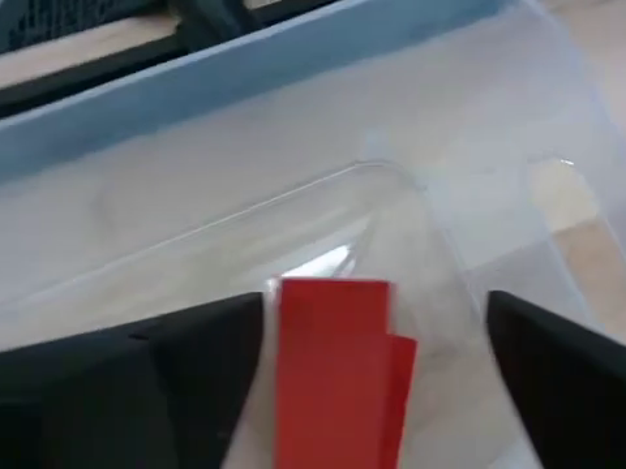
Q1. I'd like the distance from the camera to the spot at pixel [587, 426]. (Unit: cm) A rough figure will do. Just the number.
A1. 7

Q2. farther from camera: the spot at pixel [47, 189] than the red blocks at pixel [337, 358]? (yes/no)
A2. Yes.

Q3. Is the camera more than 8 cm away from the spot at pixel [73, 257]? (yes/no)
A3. Yes.

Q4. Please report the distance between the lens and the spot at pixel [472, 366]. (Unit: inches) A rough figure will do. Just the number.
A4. 6

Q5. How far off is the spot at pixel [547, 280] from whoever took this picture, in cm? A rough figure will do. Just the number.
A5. 16

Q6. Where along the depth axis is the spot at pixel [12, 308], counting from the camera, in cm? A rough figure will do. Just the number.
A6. 16

